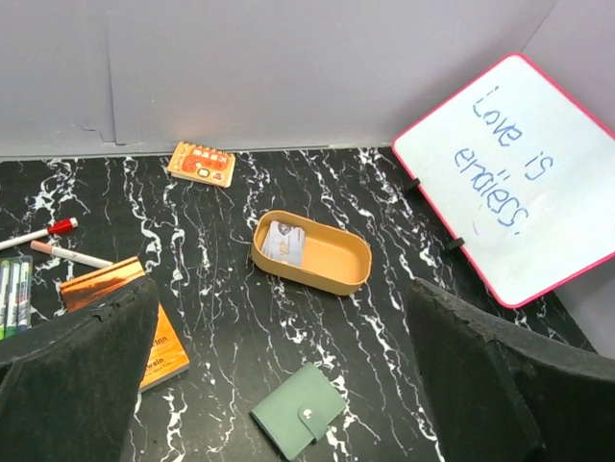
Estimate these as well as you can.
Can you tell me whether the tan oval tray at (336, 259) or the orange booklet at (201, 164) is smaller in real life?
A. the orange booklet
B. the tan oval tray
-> A. the orange booklet
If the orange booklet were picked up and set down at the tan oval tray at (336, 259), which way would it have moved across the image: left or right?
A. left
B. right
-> B. right
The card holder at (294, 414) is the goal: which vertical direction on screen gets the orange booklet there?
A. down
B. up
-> A. down
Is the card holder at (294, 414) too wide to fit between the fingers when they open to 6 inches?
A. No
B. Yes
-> A. No
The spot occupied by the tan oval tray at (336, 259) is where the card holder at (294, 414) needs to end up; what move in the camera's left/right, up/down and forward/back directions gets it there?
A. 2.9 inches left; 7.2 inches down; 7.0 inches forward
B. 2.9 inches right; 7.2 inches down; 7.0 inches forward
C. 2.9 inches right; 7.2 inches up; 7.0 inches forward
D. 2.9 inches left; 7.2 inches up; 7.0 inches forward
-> C. 2.9 inches right; 7.2 inches up; 7.0 inches forward
